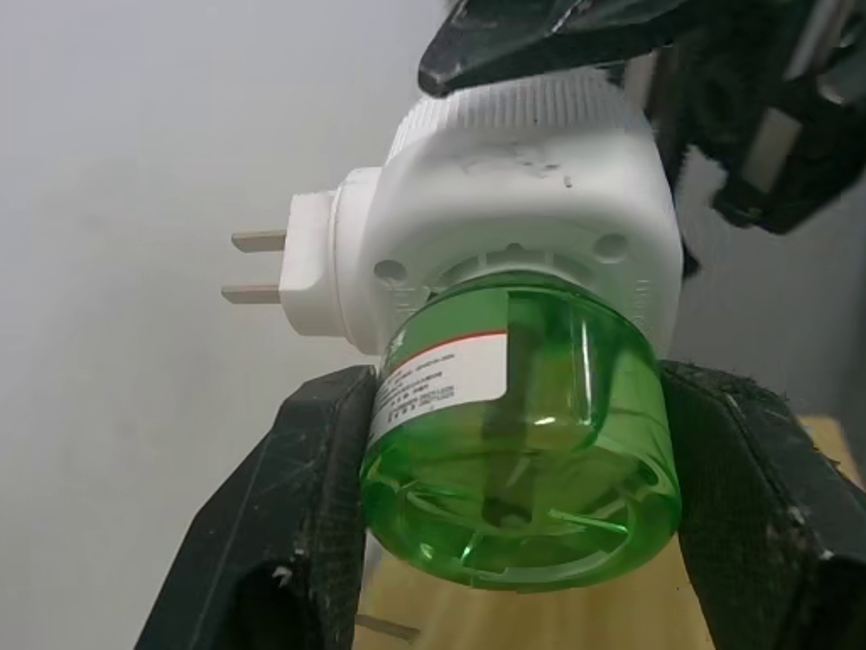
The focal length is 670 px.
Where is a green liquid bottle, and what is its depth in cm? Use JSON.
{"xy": [514, 438], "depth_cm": 7.3}
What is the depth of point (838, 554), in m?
0.058
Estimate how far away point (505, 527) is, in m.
0.083
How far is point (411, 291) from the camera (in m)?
0.097
